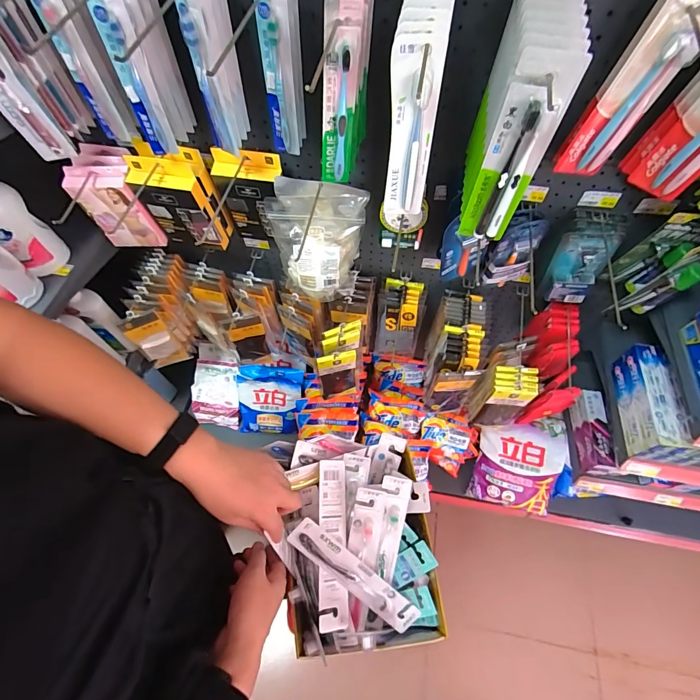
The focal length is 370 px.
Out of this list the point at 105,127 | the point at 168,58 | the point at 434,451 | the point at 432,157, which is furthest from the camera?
the point at 434,451

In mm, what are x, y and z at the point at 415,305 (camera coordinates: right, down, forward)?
(160, -108, 913)

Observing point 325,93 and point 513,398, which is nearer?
point 325,93

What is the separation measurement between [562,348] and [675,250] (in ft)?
0.904

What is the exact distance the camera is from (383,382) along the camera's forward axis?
1.331 metres

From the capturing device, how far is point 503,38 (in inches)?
19.40

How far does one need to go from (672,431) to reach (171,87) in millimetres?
1074

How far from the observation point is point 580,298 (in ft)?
2.584

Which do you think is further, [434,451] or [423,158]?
[434,451]

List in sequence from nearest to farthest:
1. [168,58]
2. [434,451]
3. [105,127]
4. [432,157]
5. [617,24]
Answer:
[617,24] → [168,58] → [105,127] → [432,157] → [434,451]

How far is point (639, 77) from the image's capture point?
1.552ft

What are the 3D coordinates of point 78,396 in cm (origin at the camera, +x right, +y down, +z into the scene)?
(-25.5, 4.4, 35.1)

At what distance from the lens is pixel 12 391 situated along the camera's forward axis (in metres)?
0.316

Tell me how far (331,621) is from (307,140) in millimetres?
803

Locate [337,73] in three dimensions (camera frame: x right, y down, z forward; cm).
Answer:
(-1.6, -35.4, 47.8)

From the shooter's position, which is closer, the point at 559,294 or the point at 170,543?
the point at 170,543

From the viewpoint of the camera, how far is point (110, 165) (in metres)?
0.723

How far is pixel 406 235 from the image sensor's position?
2.405 ft

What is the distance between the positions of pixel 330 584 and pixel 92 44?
0.869 meters

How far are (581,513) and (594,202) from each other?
39.80 inches

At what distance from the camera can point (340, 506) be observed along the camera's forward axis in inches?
24.70

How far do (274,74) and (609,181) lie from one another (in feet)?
1.889

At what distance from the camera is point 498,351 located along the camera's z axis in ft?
2.827
